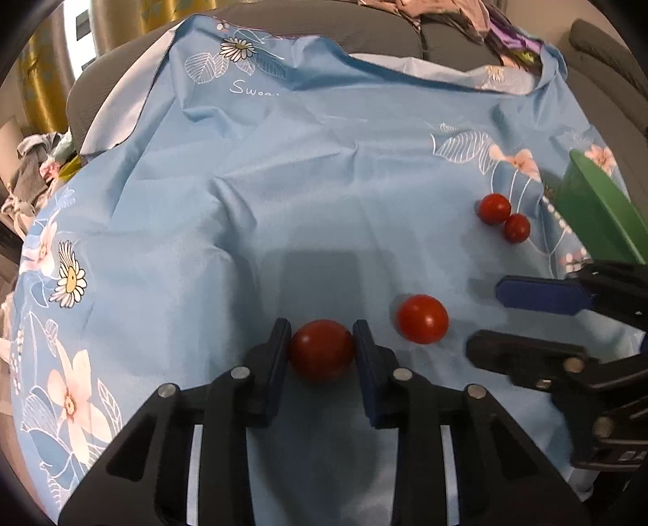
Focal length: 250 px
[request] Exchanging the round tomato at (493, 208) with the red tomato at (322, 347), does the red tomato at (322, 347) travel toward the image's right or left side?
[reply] Right
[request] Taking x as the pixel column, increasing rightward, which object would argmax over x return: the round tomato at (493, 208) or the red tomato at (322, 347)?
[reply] The round tomato
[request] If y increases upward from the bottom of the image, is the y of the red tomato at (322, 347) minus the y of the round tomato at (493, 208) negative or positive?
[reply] Negative
